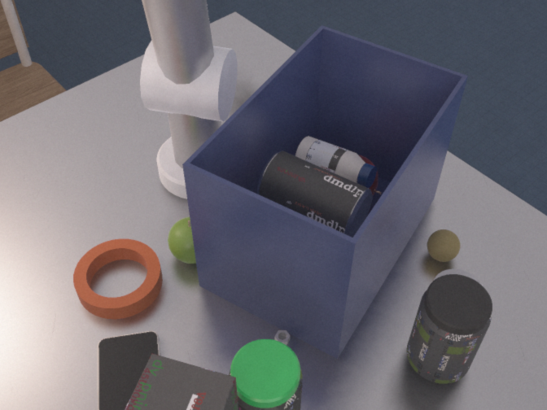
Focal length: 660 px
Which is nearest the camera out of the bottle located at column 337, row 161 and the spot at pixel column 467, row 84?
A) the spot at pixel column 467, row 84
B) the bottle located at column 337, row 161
B) the bottle located at column 337, row 161
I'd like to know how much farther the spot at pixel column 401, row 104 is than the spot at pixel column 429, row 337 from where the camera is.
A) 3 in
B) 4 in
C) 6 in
C) 6 in
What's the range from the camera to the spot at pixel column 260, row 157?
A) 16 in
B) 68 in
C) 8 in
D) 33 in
D) 33 in
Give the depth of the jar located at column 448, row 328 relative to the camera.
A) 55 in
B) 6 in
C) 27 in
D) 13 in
C) 27 in
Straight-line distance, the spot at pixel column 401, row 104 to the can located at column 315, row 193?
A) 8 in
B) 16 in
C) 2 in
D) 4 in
A) 8 in
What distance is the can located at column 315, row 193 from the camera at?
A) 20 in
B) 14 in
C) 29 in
C) 29 in
